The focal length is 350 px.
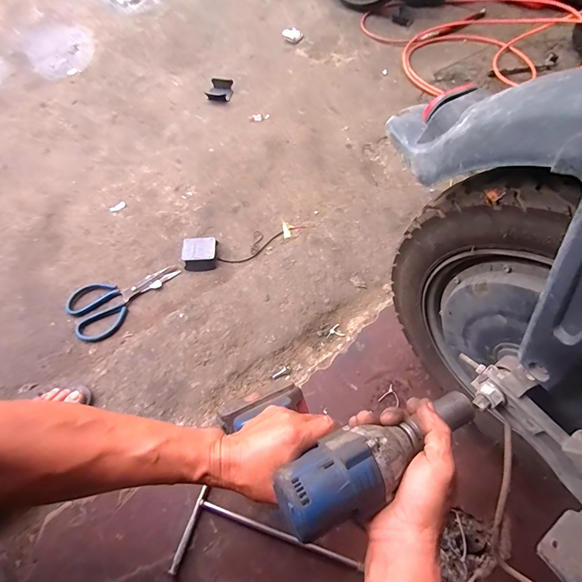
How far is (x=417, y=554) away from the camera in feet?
0.85

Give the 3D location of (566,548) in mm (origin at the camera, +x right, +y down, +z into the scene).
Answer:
(217, 203, 277)

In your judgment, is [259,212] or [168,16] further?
[168,16]

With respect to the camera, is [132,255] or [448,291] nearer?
[448,291]

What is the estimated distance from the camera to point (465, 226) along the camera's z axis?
13.36 inches

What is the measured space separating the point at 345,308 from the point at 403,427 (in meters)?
0.36

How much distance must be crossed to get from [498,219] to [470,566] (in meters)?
0.49

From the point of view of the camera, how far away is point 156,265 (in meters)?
0.76

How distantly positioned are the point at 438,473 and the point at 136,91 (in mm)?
1291

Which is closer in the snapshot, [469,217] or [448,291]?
[469,217]

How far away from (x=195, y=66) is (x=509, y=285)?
1275 millimetres

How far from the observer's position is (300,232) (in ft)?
2.59

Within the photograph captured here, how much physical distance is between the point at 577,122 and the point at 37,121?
4.342 feet

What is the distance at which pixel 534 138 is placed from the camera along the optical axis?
251 mm

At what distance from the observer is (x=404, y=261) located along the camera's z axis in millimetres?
449

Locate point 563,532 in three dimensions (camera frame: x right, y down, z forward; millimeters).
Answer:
(218, 193, 281)

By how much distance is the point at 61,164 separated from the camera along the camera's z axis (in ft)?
3.08

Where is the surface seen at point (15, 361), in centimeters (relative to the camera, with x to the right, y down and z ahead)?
(-52.1, 13.4, 66.4)

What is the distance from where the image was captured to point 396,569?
26.2 centimetres

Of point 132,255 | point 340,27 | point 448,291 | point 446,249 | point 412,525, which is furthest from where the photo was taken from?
point 340,27

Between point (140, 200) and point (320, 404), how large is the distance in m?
0.66

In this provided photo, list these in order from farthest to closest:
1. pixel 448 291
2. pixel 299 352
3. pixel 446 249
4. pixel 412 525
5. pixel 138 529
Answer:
pixel 299 352, pixel 138 529, pixel 448 291, pixel 446 249, pixel 412 525

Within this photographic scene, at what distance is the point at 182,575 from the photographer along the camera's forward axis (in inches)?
18.69
